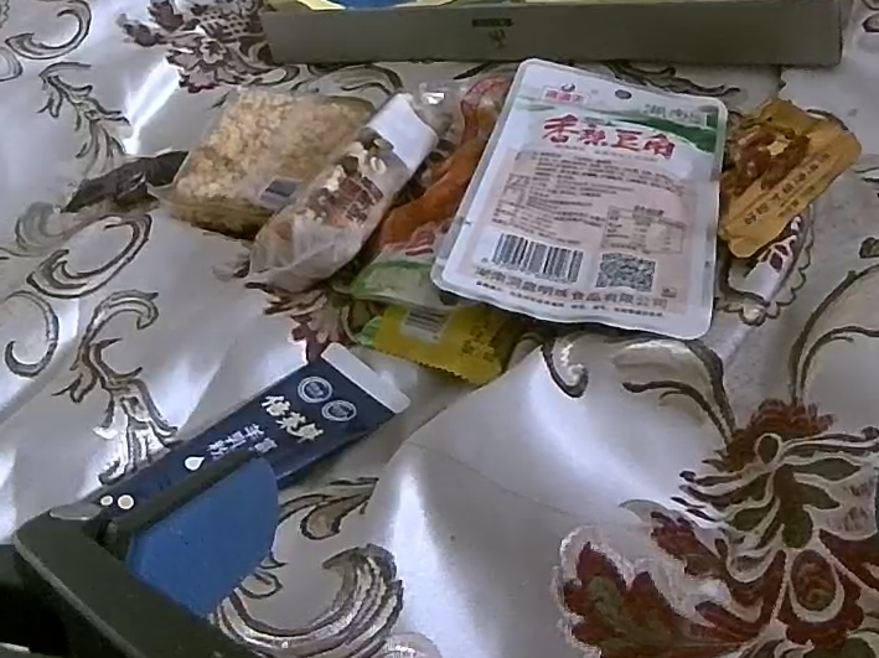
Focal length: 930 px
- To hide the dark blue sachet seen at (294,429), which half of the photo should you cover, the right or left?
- Left
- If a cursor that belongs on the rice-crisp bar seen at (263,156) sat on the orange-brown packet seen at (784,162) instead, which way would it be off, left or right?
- Right
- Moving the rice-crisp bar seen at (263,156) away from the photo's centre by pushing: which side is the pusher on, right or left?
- Right
